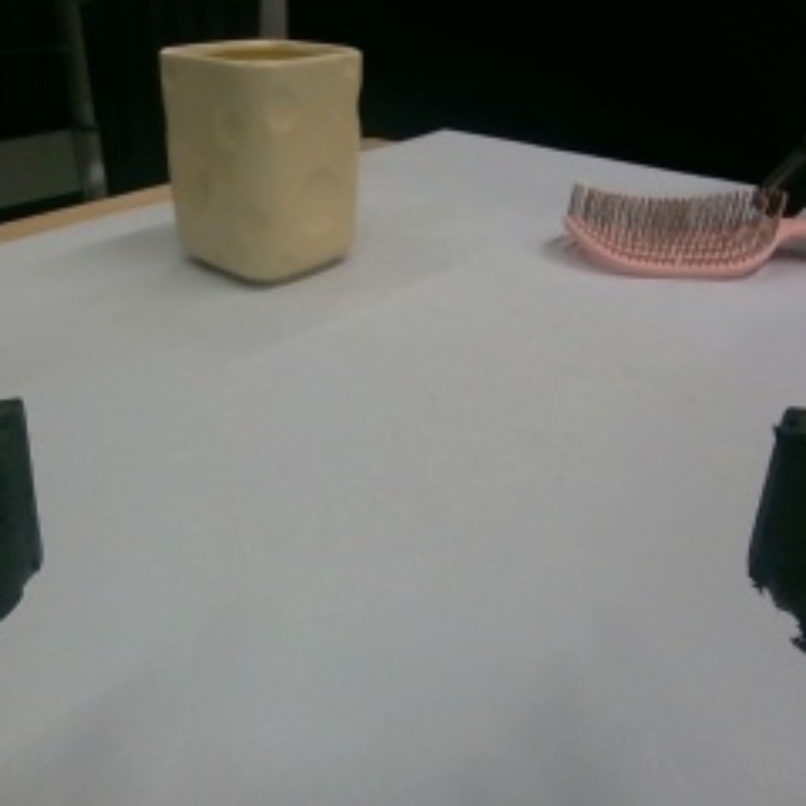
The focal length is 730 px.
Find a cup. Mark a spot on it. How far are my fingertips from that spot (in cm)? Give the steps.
Where the fingertips would meet: at (387, 452), depth ≈ 11.4 cm
Cup: at (260, 92), depth ≈ 33.0 cm
Ahead = object depth − fingertip depth = 33.0 − 11.4 = 21.6 cm
Right of the fingertips ≈ -3.9 cm
Down from the fingertips ≈ -14.9 cm
Total distance = √(ahead² + right² + down²) = √(21.6² + (-3.9)² + (-14.9)²) = 26.5 cm
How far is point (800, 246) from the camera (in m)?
0.449
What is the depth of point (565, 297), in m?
0.381
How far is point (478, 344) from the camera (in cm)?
33.6
